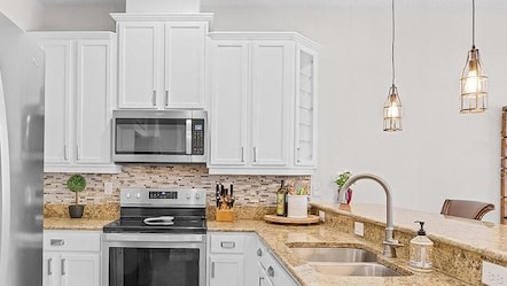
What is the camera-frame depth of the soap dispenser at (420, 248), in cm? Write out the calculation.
Opposite edges: (422, 220), (420, 270)
Real span across the line of sight ~ 20.0 cm
Span in the image = sqrt((422 - 420)**2 + (270 - 220)**2) = 50 px
Focal length ~ 410 px
Depth = focal length * real span / span in the image = 410 * 20.0 / 50 = 164.0 cm
